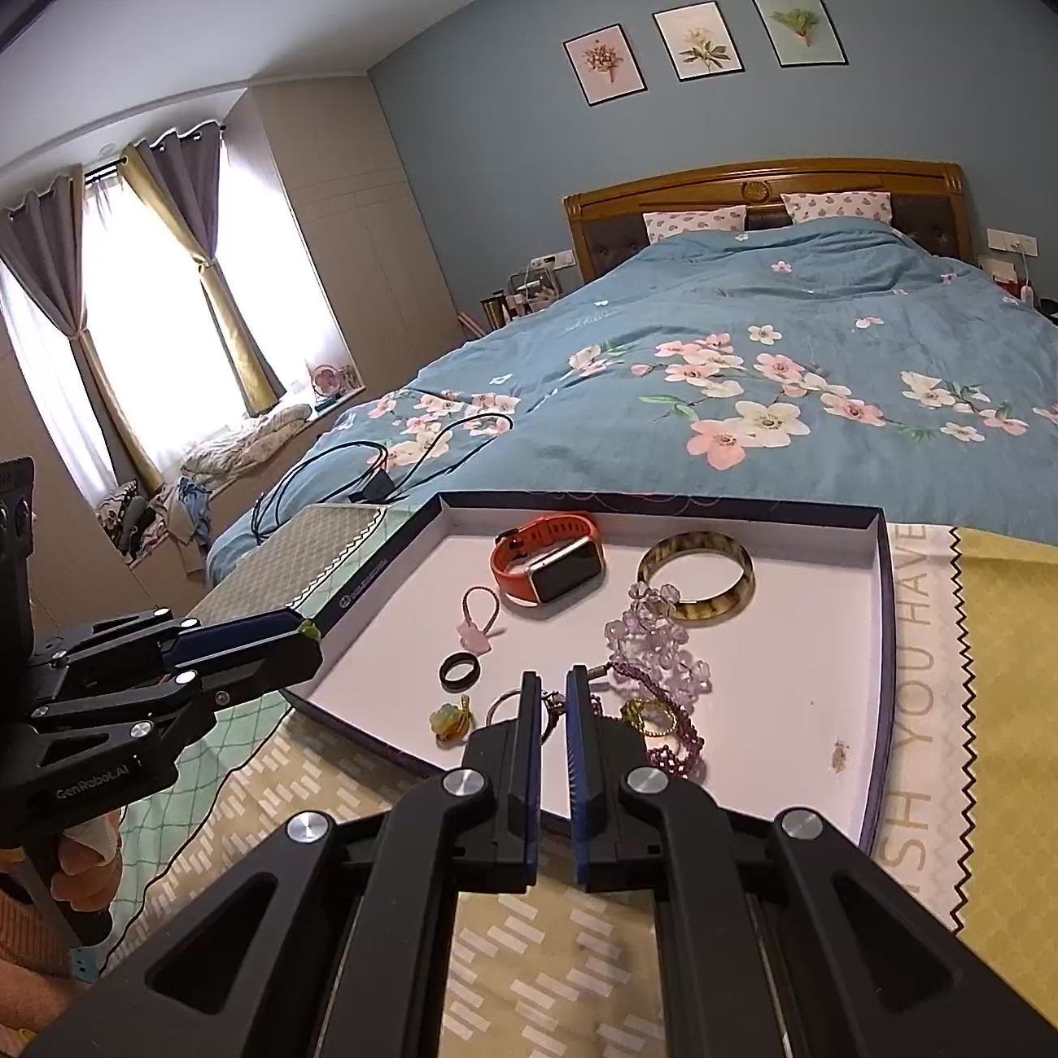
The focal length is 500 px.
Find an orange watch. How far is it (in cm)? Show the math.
Location: (570, 553)
Edges: (496, 580), (599, 535)
Apparent span = sqrt((599 - 496)^2 + (580 - 535)^2) = 112 px
Real span ≈ 6.3 cm
Depth = focal length * real span / apparent span = 500 * 6.3 / 112 = 28.1 cm
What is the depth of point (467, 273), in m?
2.55
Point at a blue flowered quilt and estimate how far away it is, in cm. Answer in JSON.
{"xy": [832, 361], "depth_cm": 65.9}
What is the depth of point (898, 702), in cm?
16.7
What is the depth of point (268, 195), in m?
1.72
